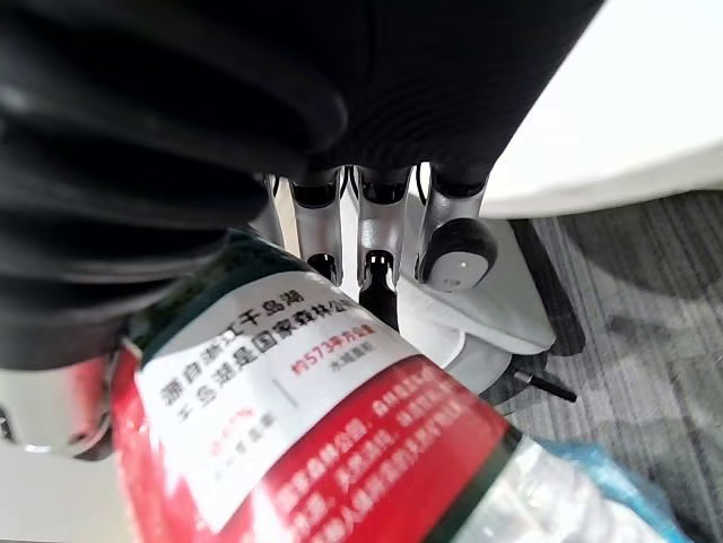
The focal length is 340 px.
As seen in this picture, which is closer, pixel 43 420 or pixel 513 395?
pixel 43 420

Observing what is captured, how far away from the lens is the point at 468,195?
10.2 centimetres

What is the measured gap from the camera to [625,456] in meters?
0.515

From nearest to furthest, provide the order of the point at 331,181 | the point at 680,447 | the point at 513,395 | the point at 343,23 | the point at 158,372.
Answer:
the point at 343,23, the point at 158,372, the point at 331,181, the point at 680,447, the point at 513,395

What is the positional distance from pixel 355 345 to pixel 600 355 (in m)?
0.686

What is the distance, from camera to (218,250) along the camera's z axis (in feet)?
0.211

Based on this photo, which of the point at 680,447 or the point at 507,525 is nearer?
the point at 507,525

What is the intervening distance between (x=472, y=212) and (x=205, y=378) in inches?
3.55

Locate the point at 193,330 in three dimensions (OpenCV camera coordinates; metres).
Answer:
(-0.031, 0.009, 0.066)

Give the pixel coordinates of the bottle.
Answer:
(340,420)

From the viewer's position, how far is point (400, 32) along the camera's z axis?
0.046 m

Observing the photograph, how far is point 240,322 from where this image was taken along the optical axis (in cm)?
6.7

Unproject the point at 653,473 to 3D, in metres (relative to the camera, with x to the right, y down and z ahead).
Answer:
(0.431, 0.269, 0.479)

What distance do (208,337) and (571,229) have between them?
80.7 cm

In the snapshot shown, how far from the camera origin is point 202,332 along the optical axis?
2.61 inches

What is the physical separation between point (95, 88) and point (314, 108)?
2.8 cm

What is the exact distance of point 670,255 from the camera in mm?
544

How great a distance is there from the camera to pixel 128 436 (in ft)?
0.215
